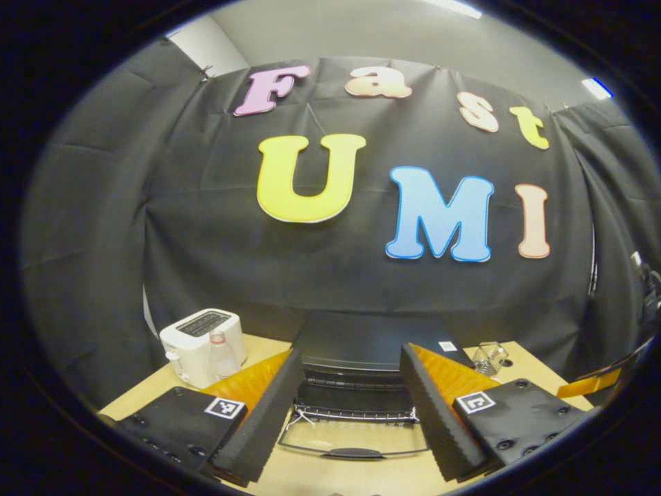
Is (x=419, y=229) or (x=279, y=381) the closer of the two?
(x=279, y=381)

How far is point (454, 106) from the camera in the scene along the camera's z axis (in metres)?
0.570

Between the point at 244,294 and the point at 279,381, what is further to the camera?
the point at 244,294

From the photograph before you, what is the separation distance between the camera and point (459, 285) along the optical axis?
1.995 ft

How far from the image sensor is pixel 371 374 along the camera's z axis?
0.980 feet

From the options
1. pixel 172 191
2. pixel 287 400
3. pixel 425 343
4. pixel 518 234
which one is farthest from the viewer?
pixel 172 191

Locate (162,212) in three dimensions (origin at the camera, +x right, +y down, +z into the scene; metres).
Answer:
(-0.679, -0.165, 0.688)

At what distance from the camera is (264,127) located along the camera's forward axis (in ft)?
2.158

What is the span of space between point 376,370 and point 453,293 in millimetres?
451

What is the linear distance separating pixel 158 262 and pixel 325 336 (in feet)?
2.480

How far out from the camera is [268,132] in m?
0.657

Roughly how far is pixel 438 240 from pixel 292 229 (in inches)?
17.65

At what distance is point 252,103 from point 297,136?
31.8 cm

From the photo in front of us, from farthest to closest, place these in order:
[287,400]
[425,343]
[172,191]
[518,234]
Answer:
[172,191] > [518,234] > [425,343] > [287,400]

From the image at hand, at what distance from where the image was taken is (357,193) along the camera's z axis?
2.084 ft

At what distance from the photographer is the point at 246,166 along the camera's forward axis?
26.10 inches

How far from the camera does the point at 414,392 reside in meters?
0.093

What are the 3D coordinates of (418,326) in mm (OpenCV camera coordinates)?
(205, 211, 459)

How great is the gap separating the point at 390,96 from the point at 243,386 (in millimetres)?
918

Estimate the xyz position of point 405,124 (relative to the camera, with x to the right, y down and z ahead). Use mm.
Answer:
(247, -480, 606)

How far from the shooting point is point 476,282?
598 millimetres

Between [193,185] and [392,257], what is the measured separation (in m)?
0.759

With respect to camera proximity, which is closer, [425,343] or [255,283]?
[425,343]
